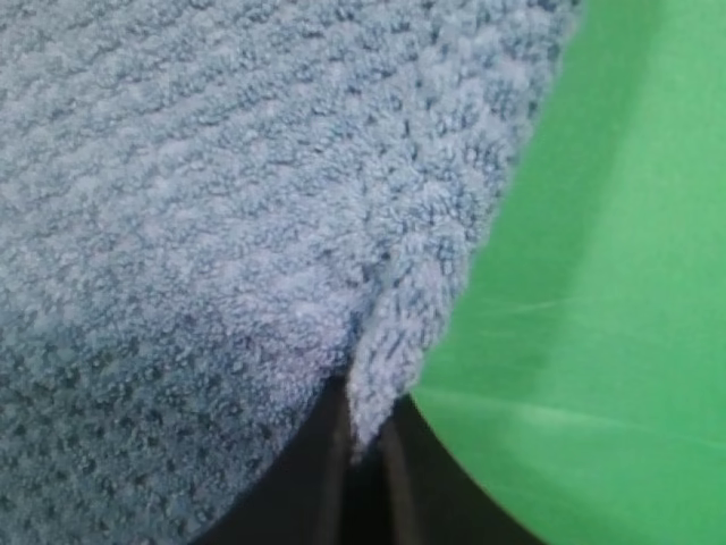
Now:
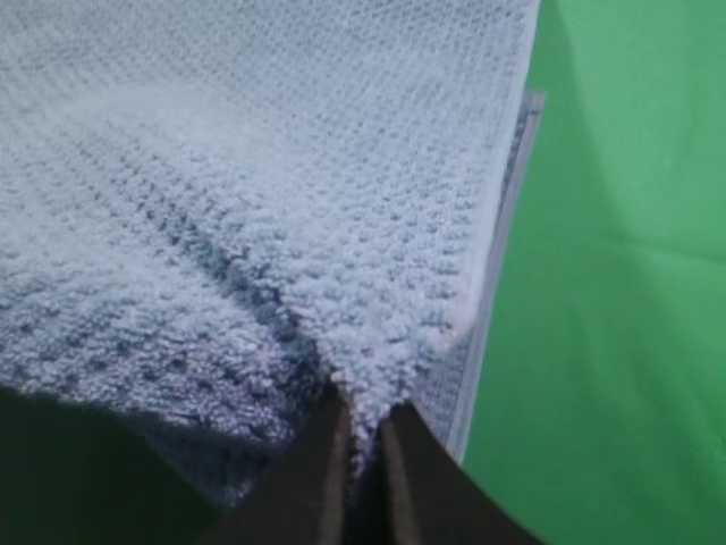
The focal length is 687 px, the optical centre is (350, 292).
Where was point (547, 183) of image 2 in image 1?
[615, 357]
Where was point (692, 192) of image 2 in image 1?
out of view
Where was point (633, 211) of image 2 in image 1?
out of view
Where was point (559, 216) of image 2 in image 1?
[636, 422]
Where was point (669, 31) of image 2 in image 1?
out of view
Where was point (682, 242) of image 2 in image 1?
out of view
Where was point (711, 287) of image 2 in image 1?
out of view
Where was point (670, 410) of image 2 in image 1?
out of view
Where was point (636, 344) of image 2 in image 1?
out of view
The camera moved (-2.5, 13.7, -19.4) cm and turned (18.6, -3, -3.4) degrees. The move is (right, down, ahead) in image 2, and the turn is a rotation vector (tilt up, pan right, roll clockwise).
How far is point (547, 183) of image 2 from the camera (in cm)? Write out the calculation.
Same point in image 1: (615, 357)
Lens distortion: small
Without the rotation = (615, 357) rotated by (-18.6, 3, 3.4) degrees = (673, 622)
Shift in y = 622 - 183 = 439 px
Pixels from centre = 622 - 292 = 330 px
Depth = (focal length × move down - pixels from centre × move ahead) / shift = (687 × 13.7 - 330 × (-19.4)) / 439 = (9411.9 - (-6402)) / 439 = 15813.9 / 439 = 36.0 cm
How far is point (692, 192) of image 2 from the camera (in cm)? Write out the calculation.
Same point in image 1: out of view, so can't triangulate
Estimated depth ≈ 35.3 cm
